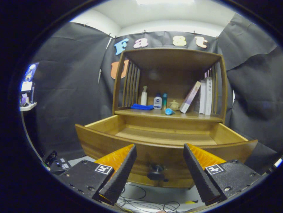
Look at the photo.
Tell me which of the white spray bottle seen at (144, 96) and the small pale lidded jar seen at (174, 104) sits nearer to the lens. The small pale lidded jar
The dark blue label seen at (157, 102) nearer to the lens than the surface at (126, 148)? No
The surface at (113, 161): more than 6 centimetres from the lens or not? Yes
